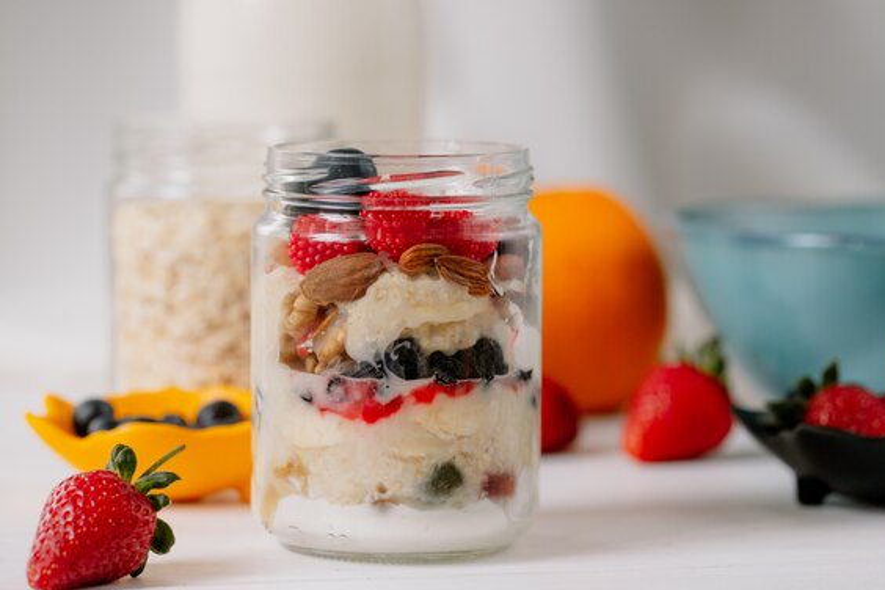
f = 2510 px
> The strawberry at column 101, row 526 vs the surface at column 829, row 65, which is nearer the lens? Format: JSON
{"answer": "strawberry at column 101, row 526"}
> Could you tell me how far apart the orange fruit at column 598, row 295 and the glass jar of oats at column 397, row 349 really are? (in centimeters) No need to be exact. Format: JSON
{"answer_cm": 26}
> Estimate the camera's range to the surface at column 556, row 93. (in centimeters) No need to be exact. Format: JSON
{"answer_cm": 105}
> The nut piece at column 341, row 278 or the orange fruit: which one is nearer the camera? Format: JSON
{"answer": "nut piece"}
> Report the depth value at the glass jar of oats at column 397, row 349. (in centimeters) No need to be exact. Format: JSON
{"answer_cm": 63}
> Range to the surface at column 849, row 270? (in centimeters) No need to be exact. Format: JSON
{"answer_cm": 81}
